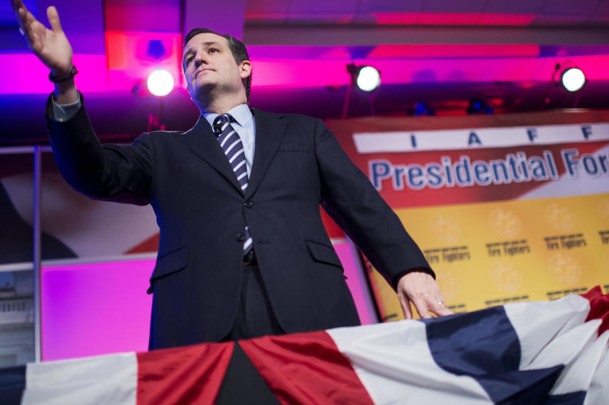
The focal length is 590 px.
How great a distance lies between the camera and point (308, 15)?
364 cm

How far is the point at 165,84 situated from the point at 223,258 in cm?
250

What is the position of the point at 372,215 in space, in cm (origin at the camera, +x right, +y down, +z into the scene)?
(16, 3, 141)

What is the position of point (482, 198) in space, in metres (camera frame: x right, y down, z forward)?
(1.12, -0.03, 3.72)

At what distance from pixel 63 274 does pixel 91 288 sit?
19 cm

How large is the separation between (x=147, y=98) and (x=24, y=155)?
0.87 m

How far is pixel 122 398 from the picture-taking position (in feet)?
3.04

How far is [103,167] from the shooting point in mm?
1317

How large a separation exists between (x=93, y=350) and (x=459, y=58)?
2919mm

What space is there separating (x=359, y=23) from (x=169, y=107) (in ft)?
4.57

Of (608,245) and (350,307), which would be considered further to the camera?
(608,245)

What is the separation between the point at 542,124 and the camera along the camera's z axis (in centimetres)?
415

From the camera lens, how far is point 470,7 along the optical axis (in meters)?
3.76

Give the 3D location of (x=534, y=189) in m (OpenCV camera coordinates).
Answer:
(1.49, -0.08, 3.81)

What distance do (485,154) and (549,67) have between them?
90cm

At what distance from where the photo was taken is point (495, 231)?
11.7 feet

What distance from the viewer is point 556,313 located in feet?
3.84

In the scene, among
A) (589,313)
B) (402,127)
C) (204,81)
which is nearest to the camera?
(589,313)

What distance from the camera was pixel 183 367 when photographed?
977 mm

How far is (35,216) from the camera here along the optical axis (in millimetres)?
3570

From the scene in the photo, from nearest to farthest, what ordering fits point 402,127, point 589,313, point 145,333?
point 589,313, point 145,333, point 402,127
